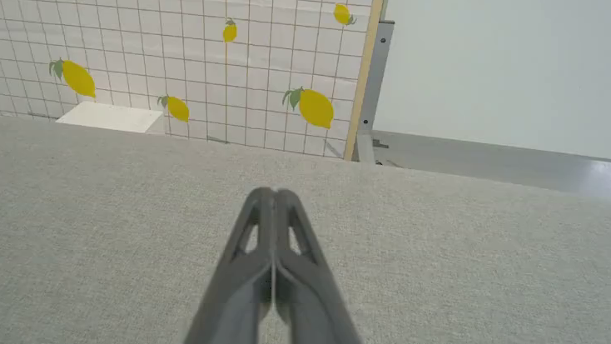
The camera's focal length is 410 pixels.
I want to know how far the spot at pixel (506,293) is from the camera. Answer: 32.0 centimetres or so.
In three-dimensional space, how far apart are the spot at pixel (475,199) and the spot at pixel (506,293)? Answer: Best guess: 12.5 centimetres.
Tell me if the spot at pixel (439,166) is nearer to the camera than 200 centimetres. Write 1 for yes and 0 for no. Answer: 1
